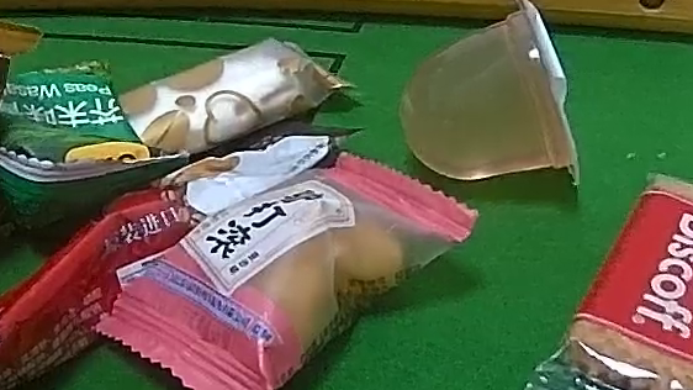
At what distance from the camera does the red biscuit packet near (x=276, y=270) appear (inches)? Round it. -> 7 inches
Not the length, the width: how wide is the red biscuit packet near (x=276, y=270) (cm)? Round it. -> 3 centimeters
